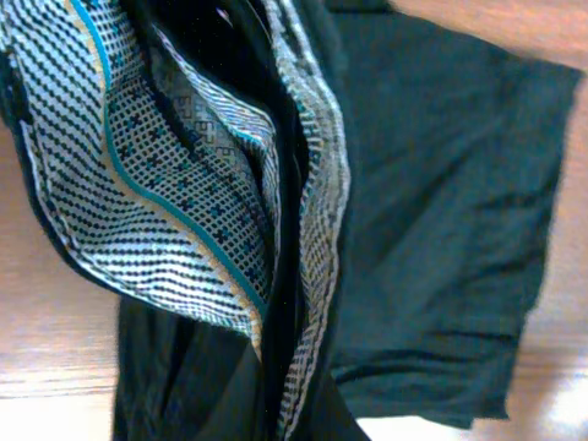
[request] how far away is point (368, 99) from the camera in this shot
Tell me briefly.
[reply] About 12.0in from the camera.
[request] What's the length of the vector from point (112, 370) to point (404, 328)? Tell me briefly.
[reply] 9.0in
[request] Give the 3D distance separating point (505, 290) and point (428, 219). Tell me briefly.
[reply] The distance is about 3.6in.
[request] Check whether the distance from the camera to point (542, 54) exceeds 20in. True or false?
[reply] False
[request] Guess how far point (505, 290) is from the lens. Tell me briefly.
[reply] 13.0in, roughly.
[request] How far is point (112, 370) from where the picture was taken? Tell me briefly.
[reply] Depth: 11.5in.
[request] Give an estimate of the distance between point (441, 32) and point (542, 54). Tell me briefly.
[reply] About 3.4in, straight-line.
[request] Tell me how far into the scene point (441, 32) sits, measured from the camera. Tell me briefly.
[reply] Roughly 12.2in from the viewpoint.
